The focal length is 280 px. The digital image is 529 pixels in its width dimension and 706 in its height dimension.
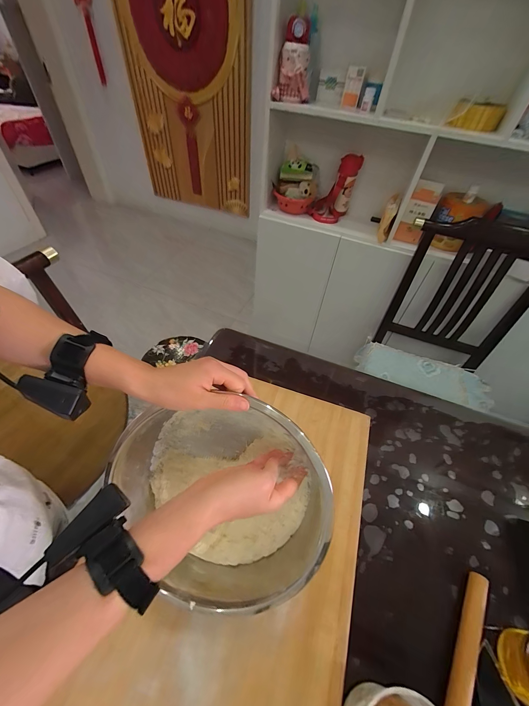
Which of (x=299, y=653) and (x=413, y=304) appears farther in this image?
(x=413, y=304)

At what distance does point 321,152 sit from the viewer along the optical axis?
1.204m

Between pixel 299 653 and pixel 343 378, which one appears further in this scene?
pixel 343 378

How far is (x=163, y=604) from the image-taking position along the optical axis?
16.02 inches

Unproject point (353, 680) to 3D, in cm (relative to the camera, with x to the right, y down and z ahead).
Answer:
(12.2, 44.8, 38.0)

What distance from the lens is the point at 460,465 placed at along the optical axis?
59.4cm

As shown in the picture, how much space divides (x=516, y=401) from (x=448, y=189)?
3.584 ft

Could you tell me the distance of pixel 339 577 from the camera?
17.00 inches

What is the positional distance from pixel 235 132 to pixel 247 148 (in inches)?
5.69

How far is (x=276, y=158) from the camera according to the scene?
1.370 m

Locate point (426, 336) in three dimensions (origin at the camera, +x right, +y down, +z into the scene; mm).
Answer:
(713, -74, 1217)

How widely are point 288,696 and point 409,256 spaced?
1.255 m

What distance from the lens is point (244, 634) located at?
391mm

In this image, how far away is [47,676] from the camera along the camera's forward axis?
7.21 inches

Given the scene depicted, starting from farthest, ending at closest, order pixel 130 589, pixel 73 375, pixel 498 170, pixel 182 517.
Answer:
pixel 498 170
pixel 73 375
pixel 182 517
pixel 130 589

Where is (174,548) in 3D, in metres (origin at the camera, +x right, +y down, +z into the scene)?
(-0.080, 0.173, 0.246)

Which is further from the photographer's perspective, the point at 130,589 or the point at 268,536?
the point at 268,536

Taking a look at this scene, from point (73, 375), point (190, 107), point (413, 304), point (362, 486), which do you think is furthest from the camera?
point (190, 107)

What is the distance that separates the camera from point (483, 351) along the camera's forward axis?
115.4cm

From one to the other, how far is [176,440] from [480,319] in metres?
1.244

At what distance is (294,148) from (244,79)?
1.147 meters

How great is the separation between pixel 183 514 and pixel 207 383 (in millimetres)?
134

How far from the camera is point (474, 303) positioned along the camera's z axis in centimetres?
109.6
